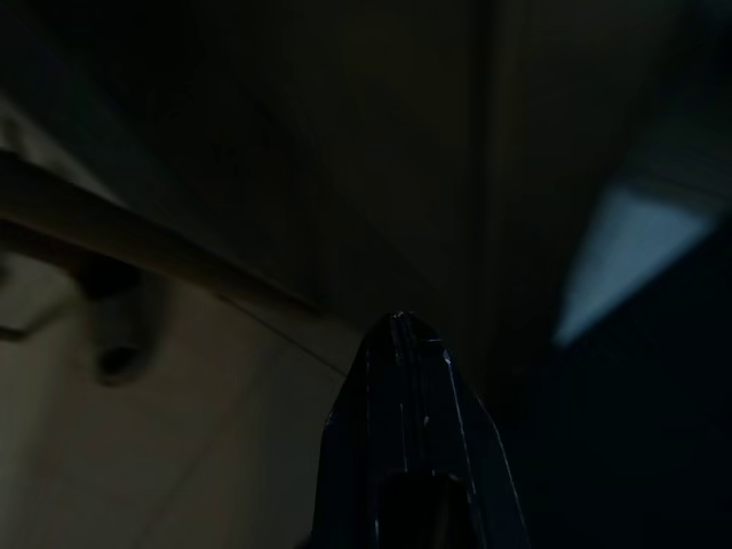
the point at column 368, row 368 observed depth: 8 cm.
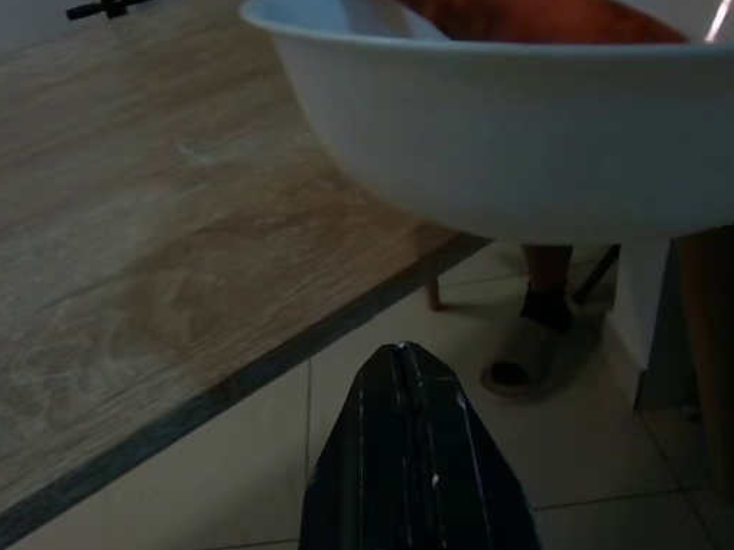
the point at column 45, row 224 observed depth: 25 cm.
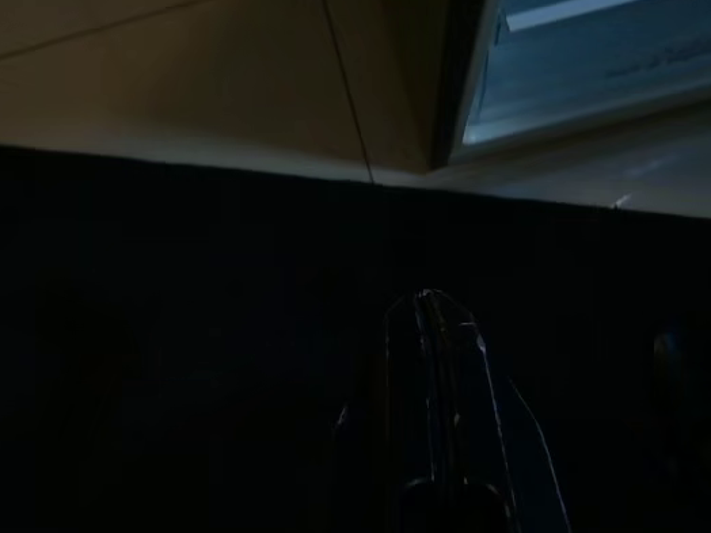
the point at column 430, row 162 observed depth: 61 cm.
